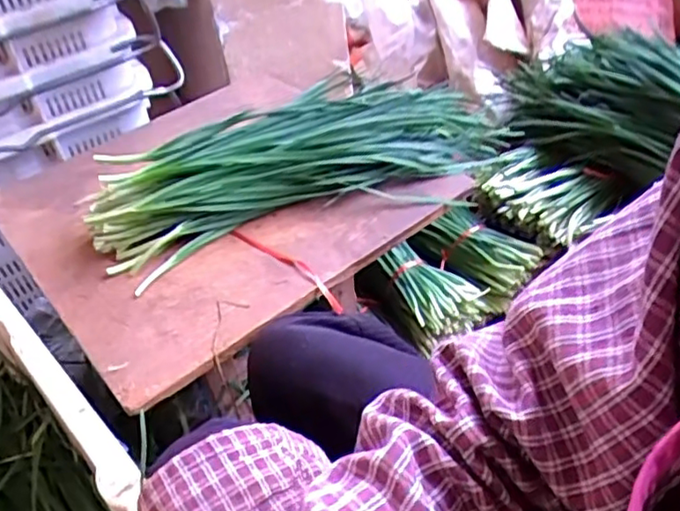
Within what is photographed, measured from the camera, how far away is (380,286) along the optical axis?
91.9cm

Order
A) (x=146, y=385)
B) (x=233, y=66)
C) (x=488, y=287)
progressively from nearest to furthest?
(x=146, y=385)
(x=488, y=287)
(x=233, y=66)

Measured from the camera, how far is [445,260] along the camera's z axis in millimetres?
966

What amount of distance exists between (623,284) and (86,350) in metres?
0.450

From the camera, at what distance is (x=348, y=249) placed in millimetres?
616

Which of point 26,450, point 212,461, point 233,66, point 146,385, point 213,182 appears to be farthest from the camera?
point 233,66

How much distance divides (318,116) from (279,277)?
7.87 inches

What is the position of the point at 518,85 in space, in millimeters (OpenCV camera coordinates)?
(292, -278, 1030)

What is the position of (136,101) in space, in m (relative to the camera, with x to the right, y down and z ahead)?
(-0.318, -0.240, 0.983)

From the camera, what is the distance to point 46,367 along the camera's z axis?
1.834 feet

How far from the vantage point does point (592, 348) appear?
26.5 centimetres

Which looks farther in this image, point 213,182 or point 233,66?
point 233,66

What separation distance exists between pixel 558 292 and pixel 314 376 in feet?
0.787

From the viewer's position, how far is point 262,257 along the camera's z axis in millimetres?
627

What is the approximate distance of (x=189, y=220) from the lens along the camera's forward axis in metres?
0.635

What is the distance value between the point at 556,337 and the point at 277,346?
27.4 cm

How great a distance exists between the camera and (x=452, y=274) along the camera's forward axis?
92.1 cm

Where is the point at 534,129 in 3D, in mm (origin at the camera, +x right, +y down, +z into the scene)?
(295, -190, 953)

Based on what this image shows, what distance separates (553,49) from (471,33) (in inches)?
6.55

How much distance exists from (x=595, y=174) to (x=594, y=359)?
0.701m

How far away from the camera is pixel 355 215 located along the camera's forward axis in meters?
0.655

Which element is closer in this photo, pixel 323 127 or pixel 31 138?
pixel 323 127
